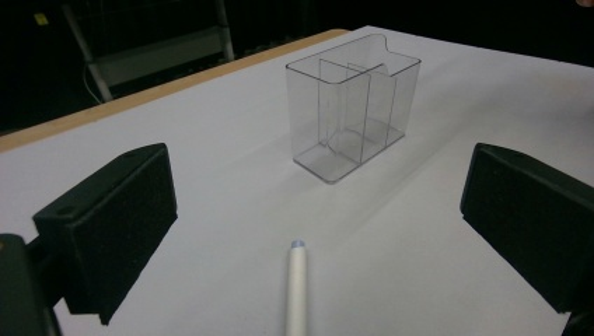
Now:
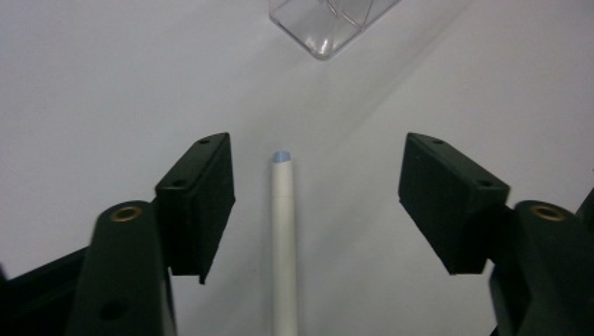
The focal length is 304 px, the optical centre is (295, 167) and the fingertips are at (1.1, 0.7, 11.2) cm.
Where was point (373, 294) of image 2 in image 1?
out of view
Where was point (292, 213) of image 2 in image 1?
[304, 286]
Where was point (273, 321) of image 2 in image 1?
out of view
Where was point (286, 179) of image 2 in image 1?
[300, 259]
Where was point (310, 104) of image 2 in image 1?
[321, 212]
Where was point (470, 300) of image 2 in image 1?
out of view
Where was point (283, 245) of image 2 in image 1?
[296, 310]
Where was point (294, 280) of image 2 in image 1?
out of view
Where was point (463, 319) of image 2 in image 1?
out of view
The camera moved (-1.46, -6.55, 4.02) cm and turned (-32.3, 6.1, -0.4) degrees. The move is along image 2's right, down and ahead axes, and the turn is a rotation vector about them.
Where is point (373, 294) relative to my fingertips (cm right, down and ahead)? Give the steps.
Match in image 1: out of view, so can't triangulate
Depth ~ 16.4 cm
Right of the camera = (x - centre x) * depth / focal length = (373 - 295) * 16.4 / 304 = 4.2 cm
Down from the camera = (y - centre y) * depth / focal length = (294 - 167) * 16.4 / 304 = 6.9 cm
From the fingertips = (right, down, depth) - fingertips = (4.2, 6.9, 16.4) - (1.1, 0.7, 11.2) = (3.1, 6.2, 5.2) cm
Is that point where the fingertips would close? no
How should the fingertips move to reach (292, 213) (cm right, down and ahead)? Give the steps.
Match in image 1: (304, 286)
Lens distortion: small
With the camera's turn undone = (304, 286) rotated by (32.3, -6.1, 0.4) degrees = (271, 108)
Shift in y = 108 - 213 = -105 px
Pixels from centre = 108 - 167 = -59 px
Depth = (focal length * move down - pixels from centre * move ahead) / shift = (304 * (-6.55) - (-59) * 4.02) / (-105) = (-1991.2 - (-237.18)) / (-105) = -1754.02 / (-105) = 16.7 cm
Right of the camera = (x - centre x) * depth / focal length = (292 - 295) * 16.7 / 304 = -0.2 cm
Down from the camera = (y - centre y) * depth / focal length = (213 - 167) * 16.7 / 304 = 2.5 cm
From the fingertips = (right, down, depth) - fingertips = (-0.2, 2.5, 16.7) - (1.1, 0.7, 11.2) = (-1.3, 1.8, 5.5) cm
Is that point where the fingertips would close? no
